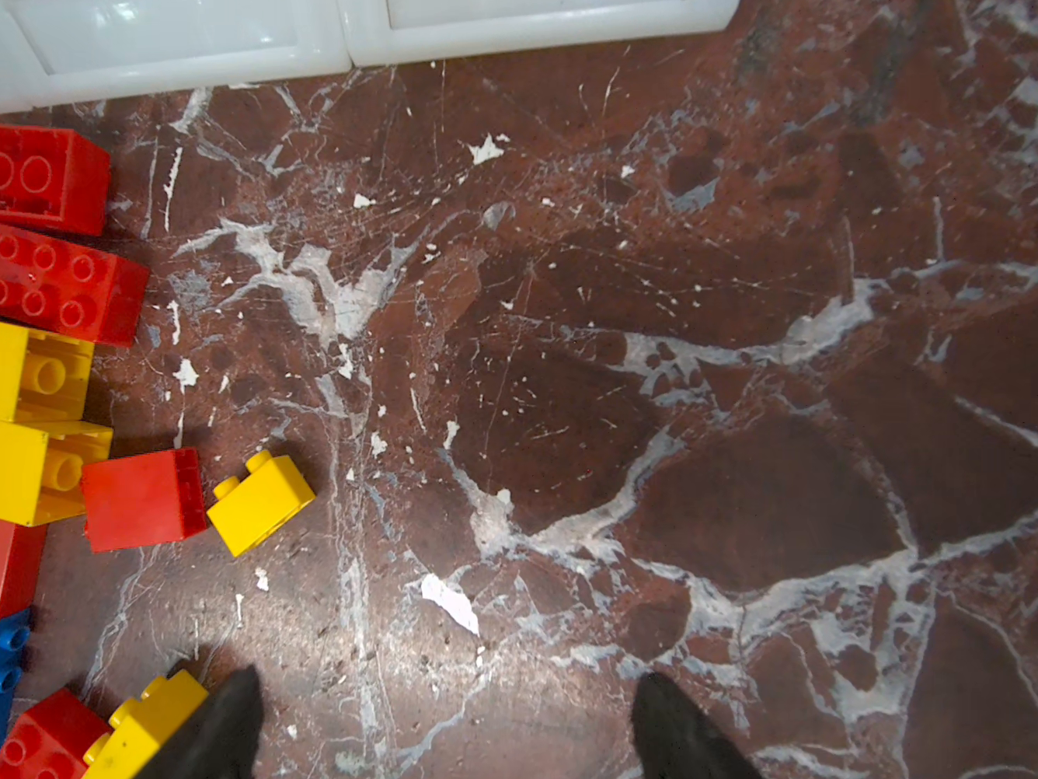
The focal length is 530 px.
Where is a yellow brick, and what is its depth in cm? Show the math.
Pixel: (11, 464)
Edges: (17, 523), (32, 423)
Apparent size = √((32 − 17)² + (523 − 423)²) = 101 px
True size ≈ 3.4 cm
Depth = focal length × true size ÷ apparent size = 530 × 3.4 ÷ 101 = 17.8 cm
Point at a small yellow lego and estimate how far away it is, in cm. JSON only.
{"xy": [145, 720], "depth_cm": 18.2}
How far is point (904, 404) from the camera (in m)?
0.178
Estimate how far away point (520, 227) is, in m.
0.195
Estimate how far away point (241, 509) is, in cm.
19.1
